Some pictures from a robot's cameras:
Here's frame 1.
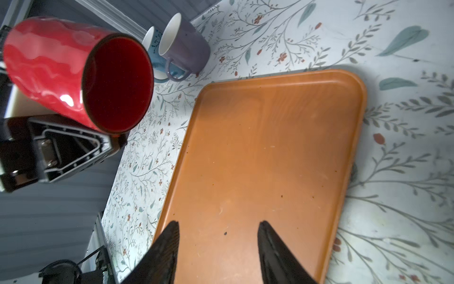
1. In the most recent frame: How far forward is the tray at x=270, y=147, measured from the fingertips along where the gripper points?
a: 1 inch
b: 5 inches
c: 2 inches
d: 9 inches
b: 5 inches
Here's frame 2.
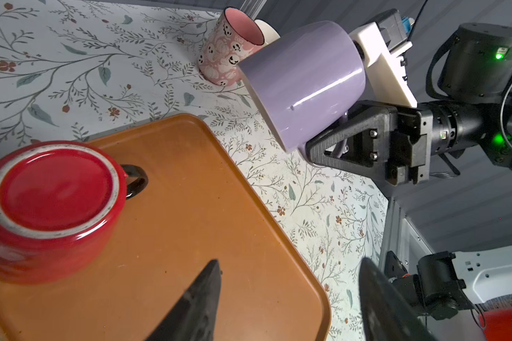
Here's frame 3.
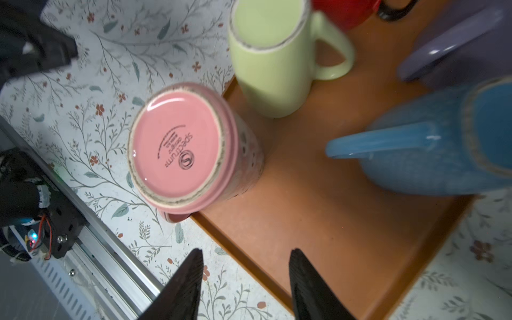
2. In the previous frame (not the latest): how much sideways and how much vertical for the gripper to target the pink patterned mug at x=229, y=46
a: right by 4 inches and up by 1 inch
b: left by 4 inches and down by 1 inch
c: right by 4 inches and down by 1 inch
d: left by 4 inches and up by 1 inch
d: left by 4 inches and up by 1 inch
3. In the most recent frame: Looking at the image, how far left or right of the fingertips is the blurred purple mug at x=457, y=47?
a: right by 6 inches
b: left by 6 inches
a: right by 6 inches
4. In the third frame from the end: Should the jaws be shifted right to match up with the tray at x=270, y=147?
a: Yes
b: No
a: Yes
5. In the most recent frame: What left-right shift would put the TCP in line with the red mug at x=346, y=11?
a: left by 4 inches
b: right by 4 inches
b: right by 4 inches
